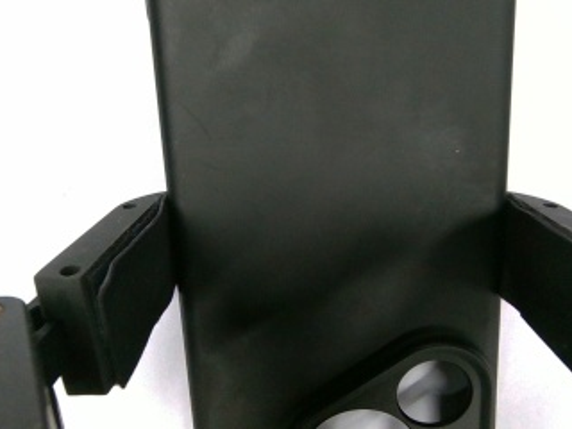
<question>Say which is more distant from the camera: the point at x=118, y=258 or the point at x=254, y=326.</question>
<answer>the point at x=254, y=326</answer>
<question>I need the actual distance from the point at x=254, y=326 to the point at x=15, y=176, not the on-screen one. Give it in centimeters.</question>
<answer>7.1 cm</answer>
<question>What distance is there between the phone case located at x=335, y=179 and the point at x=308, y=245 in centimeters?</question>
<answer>1.6 cm</answer>
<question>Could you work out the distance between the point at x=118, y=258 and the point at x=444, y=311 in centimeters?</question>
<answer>6.9 cm</answer>
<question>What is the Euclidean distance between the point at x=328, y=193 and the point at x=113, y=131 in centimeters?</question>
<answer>5.6 cm</answer>
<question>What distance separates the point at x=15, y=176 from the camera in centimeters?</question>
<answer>10.1 cm</answer>
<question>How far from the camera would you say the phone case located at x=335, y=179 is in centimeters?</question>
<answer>8.2 cm</answer>
